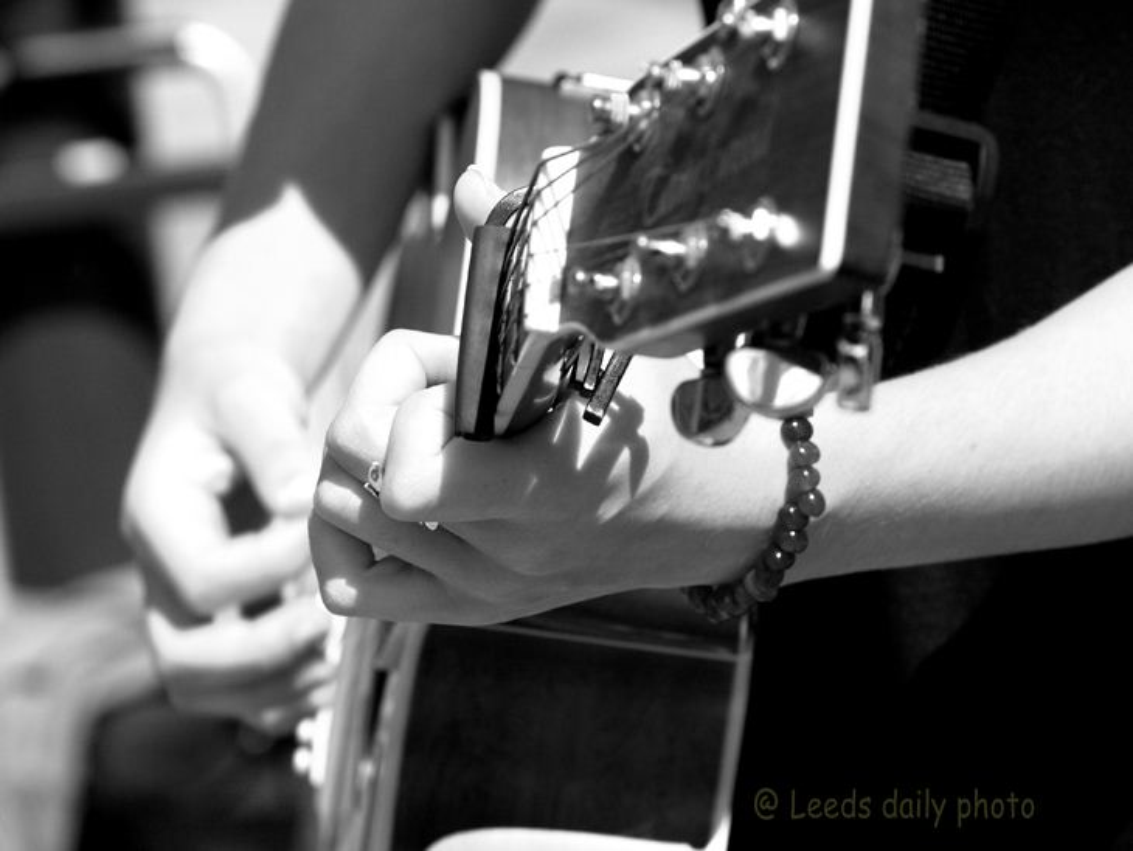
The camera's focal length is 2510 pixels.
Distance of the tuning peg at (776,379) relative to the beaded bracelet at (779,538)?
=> 0.093 m
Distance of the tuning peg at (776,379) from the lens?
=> 0.553 m
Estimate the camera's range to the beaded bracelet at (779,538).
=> 0.637 m
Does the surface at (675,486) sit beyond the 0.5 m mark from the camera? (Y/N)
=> Y
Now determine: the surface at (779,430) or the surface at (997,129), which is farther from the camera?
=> The surface at (997,129)
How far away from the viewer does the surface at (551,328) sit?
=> 0.596 m
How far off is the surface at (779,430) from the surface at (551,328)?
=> 0.076 m
